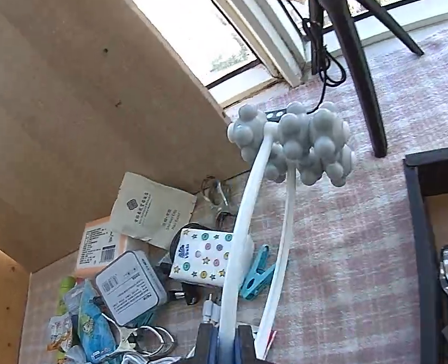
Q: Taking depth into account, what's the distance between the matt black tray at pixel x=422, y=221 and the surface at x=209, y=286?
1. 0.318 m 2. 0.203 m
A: 2
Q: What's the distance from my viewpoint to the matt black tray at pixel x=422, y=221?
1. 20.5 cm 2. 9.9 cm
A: 1
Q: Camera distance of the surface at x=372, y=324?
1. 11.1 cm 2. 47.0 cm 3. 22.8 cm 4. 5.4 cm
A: 3
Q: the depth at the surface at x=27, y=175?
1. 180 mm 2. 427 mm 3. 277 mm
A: 2
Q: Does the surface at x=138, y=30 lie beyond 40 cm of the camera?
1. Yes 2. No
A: 2
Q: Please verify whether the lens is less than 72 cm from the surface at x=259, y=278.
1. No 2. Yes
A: 2
